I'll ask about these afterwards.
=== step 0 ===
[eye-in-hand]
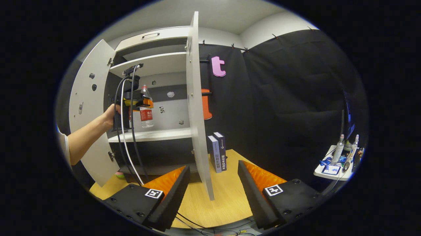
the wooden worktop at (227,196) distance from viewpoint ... 411 mm
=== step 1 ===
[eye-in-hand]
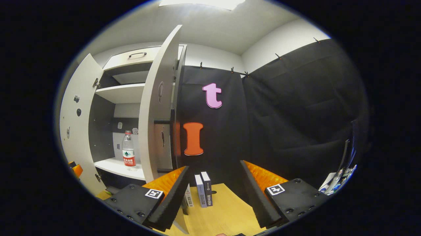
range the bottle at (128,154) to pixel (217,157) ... 722 mm
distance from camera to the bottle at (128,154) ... 358 mm
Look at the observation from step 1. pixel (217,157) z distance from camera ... 891 mm
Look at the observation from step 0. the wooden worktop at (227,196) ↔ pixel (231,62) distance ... 1345 mm
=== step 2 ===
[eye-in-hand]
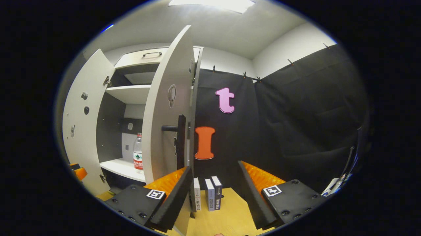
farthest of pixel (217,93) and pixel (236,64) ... Pixel (236,64)
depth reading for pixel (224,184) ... 826 mm
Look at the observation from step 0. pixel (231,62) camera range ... 997 mm
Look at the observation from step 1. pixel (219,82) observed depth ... 1037 mm
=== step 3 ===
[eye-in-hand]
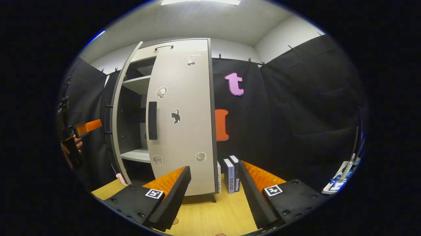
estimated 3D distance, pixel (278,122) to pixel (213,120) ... 807 mm
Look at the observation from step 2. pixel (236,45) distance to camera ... 1521 mm
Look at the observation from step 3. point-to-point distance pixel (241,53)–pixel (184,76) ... 1638 mm
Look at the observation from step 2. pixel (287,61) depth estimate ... 1006 mm
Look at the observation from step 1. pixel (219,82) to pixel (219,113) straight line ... 392 mm
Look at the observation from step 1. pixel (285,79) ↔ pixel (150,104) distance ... 982 mm
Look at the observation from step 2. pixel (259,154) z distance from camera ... 929 mm
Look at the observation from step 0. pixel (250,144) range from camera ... 1122 mm
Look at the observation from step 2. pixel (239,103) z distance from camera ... 1003 mm
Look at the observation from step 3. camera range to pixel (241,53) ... 1423 mm
